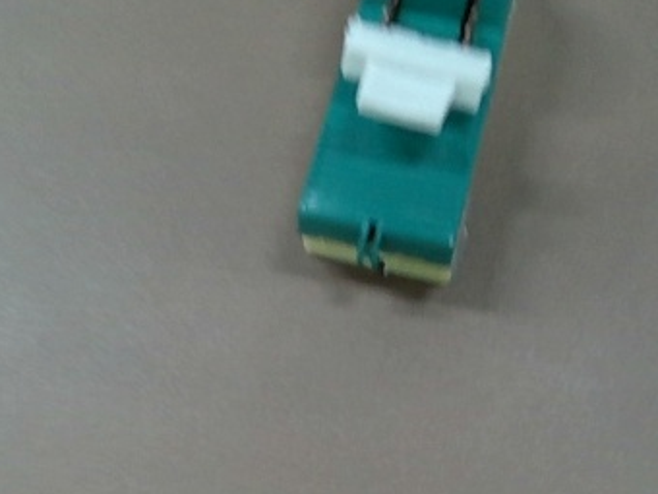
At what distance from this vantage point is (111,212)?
0.24m

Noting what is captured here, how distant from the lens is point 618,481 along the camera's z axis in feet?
0.65

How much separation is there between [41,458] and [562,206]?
171 millimetres

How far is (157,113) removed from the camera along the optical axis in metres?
0.25

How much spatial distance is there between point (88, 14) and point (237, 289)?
4.67 inches

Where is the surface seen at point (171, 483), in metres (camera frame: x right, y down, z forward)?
(-0.044, 0.066, 0.205)

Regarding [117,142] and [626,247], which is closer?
[626,247]

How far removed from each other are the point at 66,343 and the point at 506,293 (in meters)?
0.13

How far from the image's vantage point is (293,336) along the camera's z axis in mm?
220

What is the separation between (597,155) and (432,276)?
6.8cm

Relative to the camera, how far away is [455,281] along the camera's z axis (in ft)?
0.73

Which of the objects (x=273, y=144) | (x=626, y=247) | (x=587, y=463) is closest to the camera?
(x=587, y=463)

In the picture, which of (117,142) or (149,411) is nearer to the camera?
(149,411)

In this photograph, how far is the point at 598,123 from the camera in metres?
0.24

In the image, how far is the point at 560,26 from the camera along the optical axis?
25.7 centimetres

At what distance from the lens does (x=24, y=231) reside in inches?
9.41

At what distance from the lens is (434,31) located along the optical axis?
0.714ft

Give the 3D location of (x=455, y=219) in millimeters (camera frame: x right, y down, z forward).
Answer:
(34, -7, 199)

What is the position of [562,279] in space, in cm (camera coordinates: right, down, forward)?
(6.9, 1.0, 22.1)

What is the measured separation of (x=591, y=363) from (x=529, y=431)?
2.7 cm

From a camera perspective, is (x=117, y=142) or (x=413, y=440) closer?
(x=413, y=440)

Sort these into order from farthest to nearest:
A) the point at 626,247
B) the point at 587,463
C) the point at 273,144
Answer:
the point at 273,144 > the point at 626,247 > the point at 587,463

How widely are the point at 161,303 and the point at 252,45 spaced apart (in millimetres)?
95
